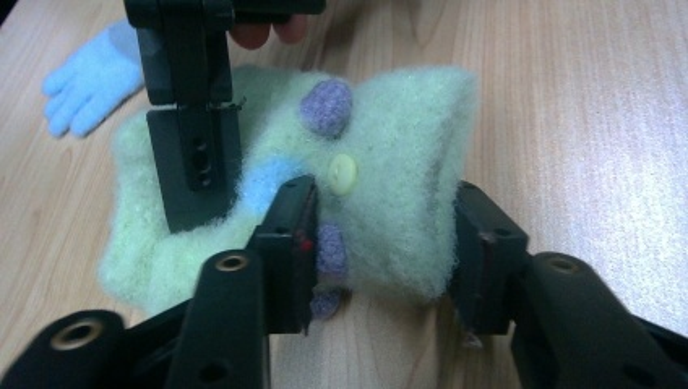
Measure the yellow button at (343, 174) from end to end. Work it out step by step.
Real size ≈ 1.1 cm
Edges: (343, 154), (343, 195)
Size in pixels = 195 - 154 = 41 px
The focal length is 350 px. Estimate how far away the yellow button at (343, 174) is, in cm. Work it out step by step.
Distance = focal length · real size / size in pixels = 350 · 1.1 / 41 = 9.4 cm
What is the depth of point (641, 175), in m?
0.095
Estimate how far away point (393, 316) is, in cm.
10.5
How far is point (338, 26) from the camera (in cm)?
16.8
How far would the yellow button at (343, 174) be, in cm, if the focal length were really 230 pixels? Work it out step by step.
Distance = focal length · real size / size in pixels = 230 · 1.1 / 41 = 6.2 cm
